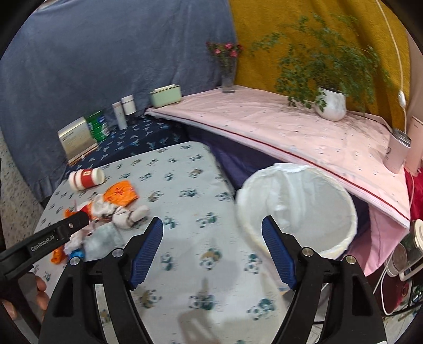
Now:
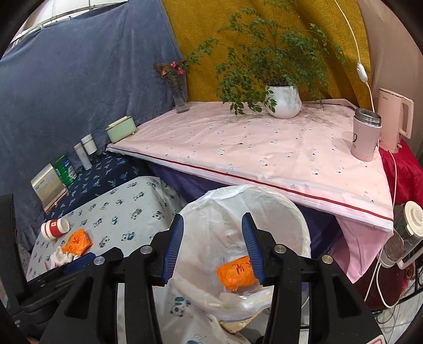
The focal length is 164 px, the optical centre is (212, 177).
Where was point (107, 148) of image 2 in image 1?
[147, 112]
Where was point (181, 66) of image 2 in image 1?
[235, 49]
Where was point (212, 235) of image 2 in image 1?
[264, 207]
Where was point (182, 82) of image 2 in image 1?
[232, 65]
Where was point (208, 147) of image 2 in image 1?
[267, 127]
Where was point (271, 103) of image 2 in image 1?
[321, 103]
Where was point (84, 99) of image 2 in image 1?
[132, 60]
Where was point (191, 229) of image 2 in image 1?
[254, 194]
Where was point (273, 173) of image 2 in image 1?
[328, 161]
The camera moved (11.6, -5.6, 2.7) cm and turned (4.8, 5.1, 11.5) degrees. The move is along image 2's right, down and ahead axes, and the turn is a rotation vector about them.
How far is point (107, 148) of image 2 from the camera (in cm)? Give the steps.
Same point in image 1: (147, 112)
Lens distortion: too large to triangulate
Depth by eye ≈ 92.7 cm
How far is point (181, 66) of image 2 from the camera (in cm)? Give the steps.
Same point in image 1: (235, 49)
Lens distortion: too large to triangulate
Depth by eye ≈ 90.0 cm
